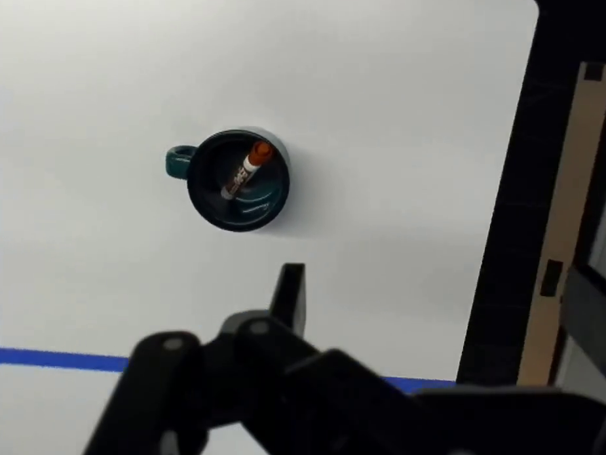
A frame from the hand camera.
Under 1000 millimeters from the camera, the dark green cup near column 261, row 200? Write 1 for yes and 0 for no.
1
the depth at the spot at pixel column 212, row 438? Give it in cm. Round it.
~71 centimeters
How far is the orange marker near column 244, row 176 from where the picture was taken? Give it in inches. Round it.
~20 inches
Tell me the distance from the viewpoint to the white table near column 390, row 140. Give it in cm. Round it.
~57 centimeters
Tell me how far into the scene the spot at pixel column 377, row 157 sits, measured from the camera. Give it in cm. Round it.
~57 centimeters
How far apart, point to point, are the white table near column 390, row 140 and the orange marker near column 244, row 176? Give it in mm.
~184 millimeters
